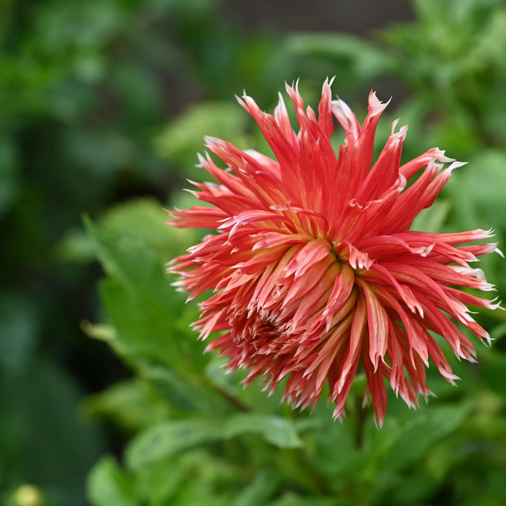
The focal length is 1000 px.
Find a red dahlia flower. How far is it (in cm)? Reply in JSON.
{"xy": [328, 259], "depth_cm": 39.4}
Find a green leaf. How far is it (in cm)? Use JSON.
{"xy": [206, 433], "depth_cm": 48.5}
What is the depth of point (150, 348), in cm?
49.3
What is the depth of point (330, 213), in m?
0.392
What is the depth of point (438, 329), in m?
0.389
